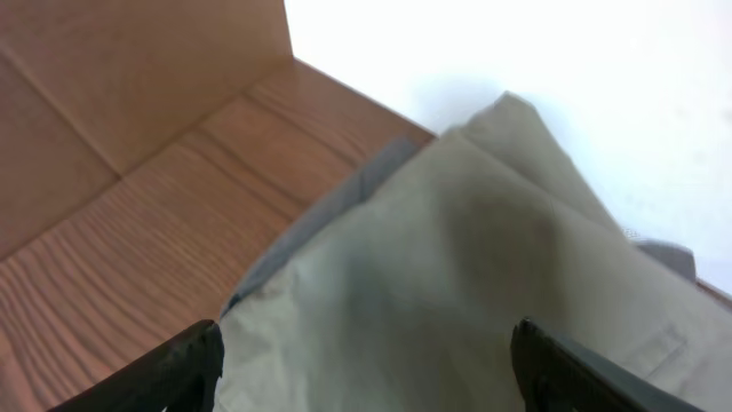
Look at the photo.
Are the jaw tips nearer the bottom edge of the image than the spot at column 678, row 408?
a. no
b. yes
a

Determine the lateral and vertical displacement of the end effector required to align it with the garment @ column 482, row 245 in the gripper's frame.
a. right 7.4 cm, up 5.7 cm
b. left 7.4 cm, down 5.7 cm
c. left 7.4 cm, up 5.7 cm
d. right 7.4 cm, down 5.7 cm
d

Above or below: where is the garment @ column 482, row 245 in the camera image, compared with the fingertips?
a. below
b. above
b

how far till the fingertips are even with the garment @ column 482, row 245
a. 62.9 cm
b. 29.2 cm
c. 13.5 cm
c

